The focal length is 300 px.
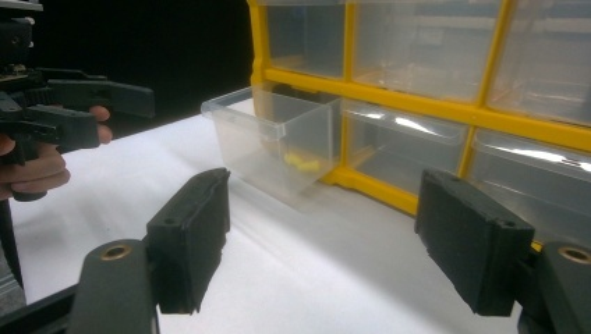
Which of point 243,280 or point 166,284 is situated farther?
point 243,280

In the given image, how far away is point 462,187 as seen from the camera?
83 mm

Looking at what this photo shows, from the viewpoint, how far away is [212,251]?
8.0cm

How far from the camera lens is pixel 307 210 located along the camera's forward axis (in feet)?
1.05

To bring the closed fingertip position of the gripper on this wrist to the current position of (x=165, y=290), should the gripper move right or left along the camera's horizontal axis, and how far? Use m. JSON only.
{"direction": "left", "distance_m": 0.038}

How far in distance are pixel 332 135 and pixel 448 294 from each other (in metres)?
0.17

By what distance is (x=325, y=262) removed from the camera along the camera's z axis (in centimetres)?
25.9

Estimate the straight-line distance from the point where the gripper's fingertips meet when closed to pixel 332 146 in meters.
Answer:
0.22

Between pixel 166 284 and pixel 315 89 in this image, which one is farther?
pixel 315 89

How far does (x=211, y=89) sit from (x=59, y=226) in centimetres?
38.0

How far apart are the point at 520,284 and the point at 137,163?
468 millimetres

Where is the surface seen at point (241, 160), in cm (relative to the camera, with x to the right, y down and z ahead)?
(-5.8, -0.7, 33.4)

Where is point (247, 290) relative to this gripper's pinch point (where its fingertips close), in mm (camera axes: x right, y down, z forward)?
(-46, 91, 126)

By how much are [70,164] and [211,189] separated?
47.5cm

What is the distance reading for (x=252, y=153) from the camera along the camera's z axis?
1.020ft

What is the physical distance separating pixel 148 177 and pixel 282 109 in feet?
0.67

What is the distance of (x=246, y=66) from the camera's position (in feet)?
2.14

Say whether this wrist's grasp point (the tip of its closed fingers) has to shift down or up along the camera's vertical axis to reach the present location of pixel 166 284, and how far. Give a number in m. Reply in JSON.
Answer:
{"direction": "down", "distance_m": 0.020}

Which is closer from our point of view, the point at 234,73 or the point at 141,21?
the point at 141,21

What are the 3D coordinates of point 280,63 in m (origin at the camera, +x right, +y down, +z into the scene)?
(-0.017, -0.124, 0.362)

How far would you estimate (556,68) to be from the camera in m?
0.19

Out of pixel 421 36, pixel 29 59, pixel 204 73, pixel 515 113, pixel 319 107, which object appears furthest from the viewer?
pixel 204 73

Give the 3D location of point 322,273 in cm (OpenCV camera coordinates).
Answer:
(2.3, 8.8, 25.0)

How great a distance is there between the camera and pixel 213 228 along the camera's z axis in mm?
80

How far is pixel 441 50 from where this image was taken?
23.3 centimetres

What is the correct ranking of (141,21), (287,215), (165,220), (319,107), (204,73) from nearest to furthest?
(165,220) < (319,107) < (287,215) < (141,21) < (204,73)

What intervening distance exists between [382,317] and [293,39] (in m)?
0.28
